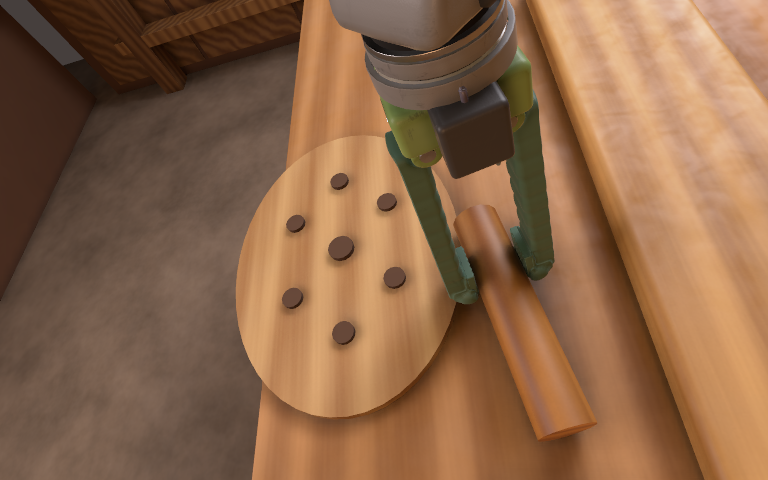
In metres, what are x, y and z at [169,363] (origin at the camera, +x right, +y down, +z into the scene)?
(-0.692, 0.399, 1.405)

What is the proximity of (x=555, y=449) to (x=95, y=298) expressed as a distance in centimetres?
180.0

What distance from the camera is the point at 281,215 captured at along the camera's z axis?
518 millimetres

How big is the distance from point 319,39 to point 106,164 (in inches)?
73.03

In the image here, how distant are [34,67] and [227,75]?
0.913m

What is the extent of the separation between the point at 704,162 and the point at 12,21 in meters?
2.812

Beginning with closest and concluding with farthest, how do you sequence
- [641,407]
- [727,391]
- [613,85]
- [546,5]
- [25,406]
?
[727,391]
[641,407]
[613,85]
[546,5]
[25,406]

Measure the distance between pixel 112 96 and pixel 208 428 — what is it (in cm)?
206.1

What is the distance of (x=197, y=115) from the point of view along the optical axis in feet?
6.916

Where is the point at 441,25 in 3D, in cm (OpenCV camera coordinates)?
(2.0, -7.5, 15.3)

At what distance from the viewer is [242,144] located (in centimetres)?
189.5

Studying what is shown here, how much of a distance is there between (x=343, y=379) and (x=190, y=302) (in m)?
1.293

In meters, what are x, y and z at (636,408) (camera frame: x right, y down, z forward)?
(0.191, 0.127, 0.329)

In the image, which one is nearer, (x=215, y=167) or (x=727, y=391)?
(x=727, y=391)

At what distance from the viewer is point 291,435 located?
0.388 metres

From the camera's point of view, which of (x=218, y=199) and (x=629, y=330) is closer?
(x=629, y=330)

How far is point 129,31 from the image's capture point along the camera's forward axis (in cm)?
199.3

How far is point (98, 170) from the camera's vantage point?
2092 millimetres

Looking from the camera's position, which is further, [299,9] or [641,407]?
[299,9]

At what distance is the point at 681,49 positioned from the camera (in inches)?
17.81

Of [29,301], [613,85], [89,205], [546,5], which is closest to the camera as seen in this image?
[613,85]

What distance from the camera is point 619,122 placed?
426 mm

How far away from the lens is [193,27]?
1990 mm
